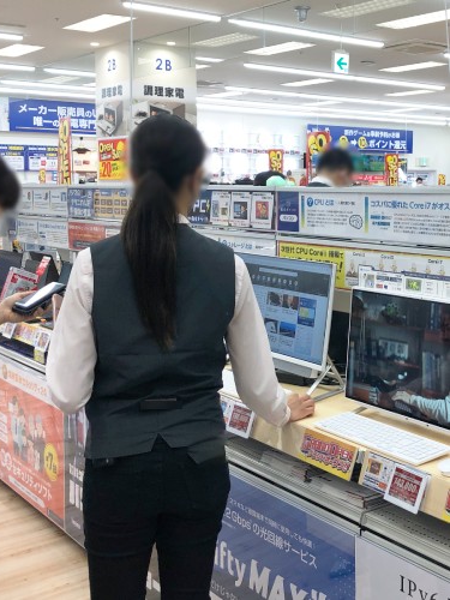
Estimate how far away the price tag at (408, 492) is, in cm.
165.2
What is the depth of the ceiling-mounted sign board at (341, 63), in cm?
888.3
